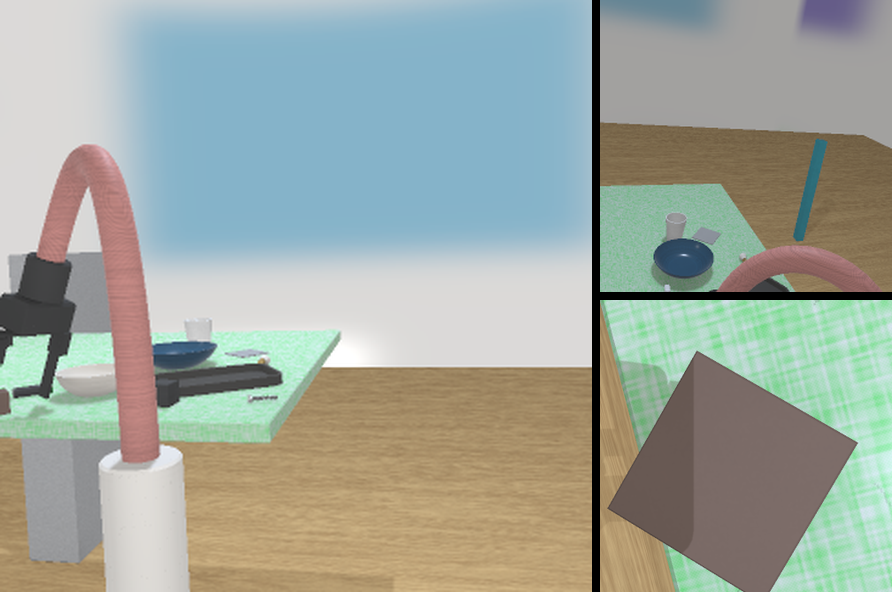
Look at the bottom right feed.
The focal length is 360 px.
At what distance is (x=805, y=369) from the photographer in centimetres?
10.2

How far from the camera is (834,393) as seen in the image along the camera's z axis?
10.0 cm

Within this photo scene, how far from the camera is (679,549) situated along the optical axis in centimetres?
6.9

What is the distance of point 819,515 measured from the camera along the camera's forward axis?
0.100 metres

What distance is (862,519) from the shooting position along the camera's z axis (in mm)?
98

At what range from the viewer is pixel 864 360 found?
0.100 m
